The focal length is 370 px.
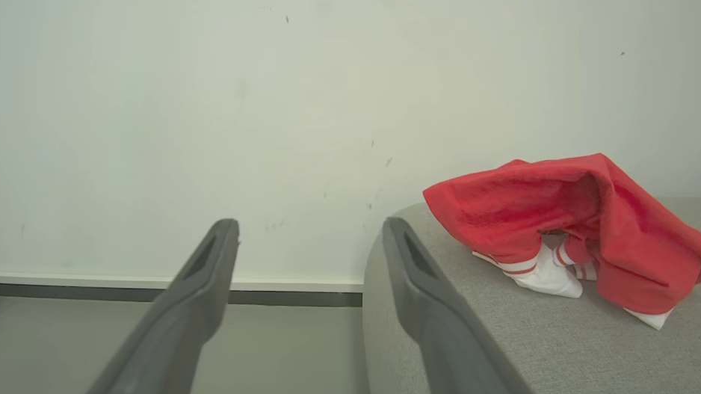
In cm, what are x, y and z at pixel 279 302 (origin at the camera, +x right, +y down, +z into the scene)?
(-16.3, 23.9, 81.7)

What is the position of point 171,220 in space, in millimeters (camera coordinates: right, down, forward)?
(-371, 48, 736)

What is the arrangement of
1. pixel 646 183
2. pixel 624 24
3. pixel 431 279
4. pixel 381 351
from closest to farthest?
pixel 431 279
pixel 381 351
pixel 624 24
pixel 646 183

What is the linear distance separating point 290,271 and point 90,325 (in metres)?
0.461

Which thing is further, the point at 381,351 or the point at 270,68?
the point at 270,68

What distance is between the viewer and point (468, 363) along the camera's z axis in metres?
0.066

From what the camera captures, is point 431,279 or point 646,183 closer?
point 431,279

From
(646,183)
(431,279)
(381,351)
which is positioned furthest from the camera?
(646,183)

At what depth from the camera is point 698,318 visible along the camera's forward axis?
1.001 feet

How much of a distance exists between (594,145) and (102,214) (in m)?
0.957

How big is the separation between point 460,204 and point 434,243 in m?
0.109

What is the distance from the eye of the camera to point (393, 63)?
626 millimetres

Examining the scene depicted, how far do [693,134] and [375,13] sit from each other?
599 millimetres

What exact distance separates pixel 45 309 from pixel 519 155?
1075 mm

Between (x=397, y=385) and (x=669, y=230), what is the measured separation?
27.2 centimetres

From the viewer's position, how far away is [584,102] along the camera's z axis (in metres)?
0.653

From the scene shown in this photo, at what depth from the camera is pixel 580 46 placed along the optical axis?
620 millimetres

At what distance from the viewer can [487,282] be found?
1.220 ft

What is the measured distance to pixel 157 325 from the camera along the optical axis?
69 millimetres

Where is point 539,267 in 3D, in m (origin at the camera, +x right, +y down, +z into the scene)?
(0.176, 0.065, 0.350)

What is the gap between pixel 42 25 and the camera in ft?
1.939

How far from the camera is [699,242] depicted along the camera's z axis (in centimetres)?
30.2

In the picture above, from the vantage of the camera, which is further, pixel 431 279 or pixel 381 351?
pixel 381 351
